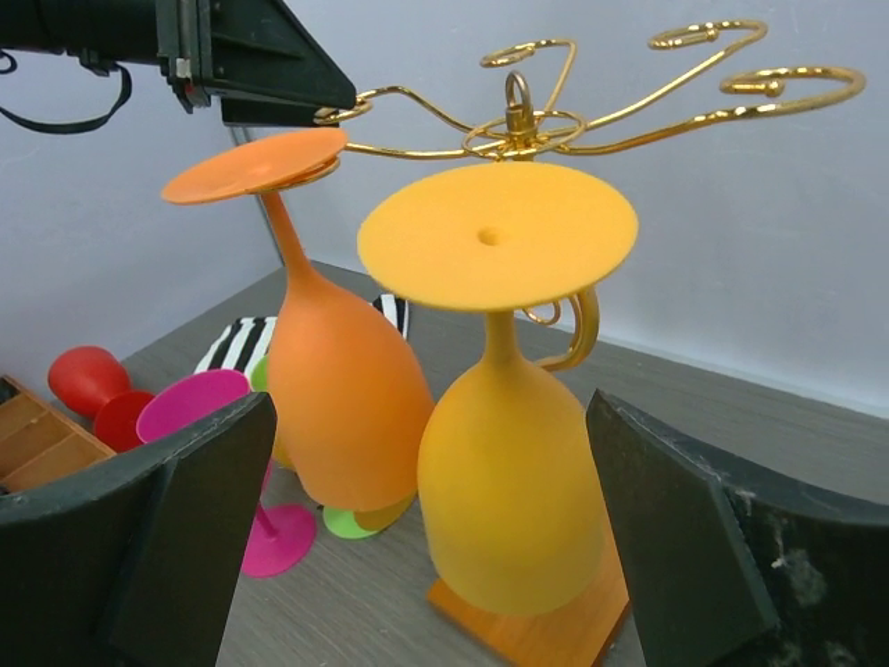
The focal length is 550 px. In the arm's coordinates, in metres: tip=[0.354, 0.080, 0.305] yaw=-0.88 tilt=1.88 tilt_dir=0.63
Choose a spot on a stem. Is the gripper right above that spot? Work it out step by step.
Stem: pixel (297, 264)
Going straight down, the gripper lands at: (429, 405)
Offset right in the picture ≈ -0.059 m
Offset up in the picture ≈ 0.103 m
Picture right, in the arm's axes = (cos(yaw), sin(yaw)) = (cos(-0.88), sin(-0.88)) = (0.637, -0.771)
Picture up, in the arm's axes = (-sin(yaw), cos(yaw)) = (0.771, 0.637)
Move = offset right × picture right + offset up × picture up = -0.059 × (0.637, -0.771) + 0.103 × (0.771, 0.637) = (0.042, 0.111) m
New position = tip + move = (0.354, 0.080) + (0.042, 0.111) = (0.396, 0.191) m
Distance to move = √(0.042² + 0.111²) = 0.119 m
Lined up (within 0.02 m)? 0.119 ≥ 0.02, so no
